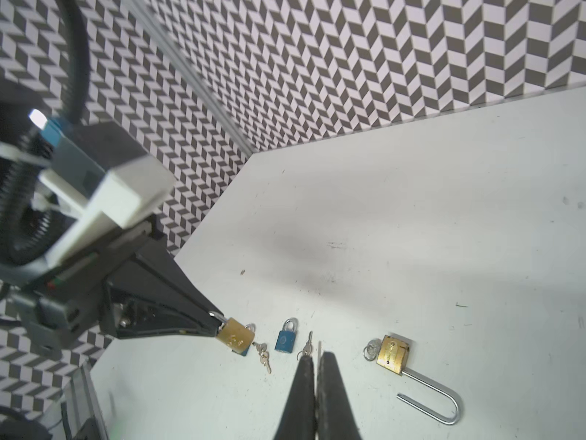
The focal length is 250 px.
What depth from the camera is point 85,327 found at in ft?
0.58

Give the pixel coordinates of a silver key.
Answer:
[319, 348]

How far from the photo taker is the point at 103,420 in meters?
0.46

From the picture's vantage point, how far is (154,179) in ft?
0.48

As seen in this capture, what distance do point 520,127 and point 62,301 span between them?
50.8cm

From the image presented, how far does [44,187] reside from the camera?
0.15 metres

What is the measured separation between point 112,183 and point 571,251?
1.193ft

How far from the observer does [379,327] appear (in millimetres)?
270

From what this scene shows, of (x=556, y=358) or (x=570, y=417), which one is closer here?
(x=570, y=417)

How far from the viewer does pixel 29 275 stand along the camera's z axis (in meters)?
0.16

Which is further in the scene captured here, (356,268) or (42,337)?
(356,268)

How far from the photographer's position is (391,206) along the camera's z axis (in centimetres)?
37.2

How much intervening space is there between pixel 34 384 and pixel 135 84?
0.71m

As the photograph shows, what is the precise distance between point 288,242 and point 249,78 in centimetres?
45.7

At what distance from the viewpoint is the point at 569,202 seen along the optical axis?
0.23 metres

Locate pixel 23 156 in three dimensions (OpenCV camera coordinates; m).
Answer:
(-0.138, -0.030, 0.141)

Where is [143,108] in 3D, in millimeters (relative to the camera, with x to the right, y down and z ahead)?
(-405, -282, 722)

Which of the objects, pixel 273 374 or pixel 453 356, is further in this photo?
pixel 273 374
